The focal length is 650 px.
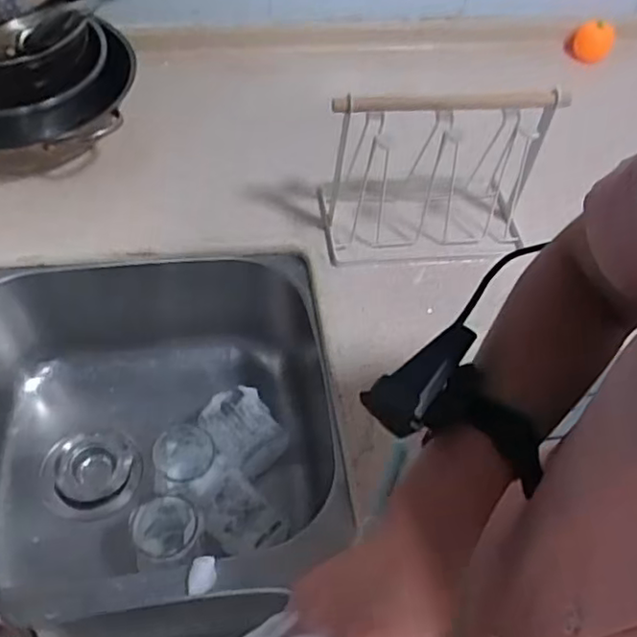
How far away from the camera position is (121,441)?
795 mm

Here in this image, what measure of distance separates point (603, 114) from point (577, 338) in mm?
793

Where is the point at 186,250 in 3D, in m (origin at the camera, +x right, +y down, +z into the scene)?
(-0.149, -0.077, 0.733)

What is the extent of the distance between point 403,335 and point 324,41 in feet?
1.801

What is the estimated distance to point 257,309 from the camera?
0.842m

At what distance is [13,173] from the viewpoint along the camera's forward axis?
77.1cm

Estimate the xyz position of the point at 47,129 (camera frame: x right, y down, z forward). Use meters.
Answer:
(-0.328, -0.228, 0.782)

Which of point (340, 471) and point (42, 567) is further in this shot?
point (42, 567)

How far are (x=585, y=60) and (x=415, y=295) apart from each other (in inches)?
24.19

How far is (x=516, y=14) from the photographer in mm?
1036

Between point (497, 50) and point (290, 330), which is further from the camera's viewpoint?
point (497, 50)

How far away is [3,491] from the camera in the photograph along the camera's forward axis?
73.7 cm

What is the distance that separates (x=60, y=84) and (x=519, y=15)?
0.710 meters

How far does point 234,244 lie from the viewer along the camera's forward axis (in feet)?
2.450

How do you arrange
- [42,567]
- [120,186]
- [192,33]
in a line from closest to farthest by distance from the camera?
[42,567], [120,186], [192,33]

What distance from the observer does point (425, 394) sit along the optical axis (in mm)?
371

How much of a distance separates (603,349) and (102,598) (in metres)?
0.433

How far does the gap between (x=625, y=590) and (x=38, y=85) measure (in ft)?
2.593

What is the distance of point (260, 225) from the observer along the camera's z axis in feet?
2.494

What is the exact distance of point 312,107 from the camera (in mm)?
985

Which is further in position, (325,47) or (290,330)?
(325,47)

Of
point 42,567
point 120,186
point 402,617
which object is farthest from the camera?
point 120,186

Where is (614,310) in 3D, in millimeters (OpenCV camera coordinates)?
(198, -5, 432)
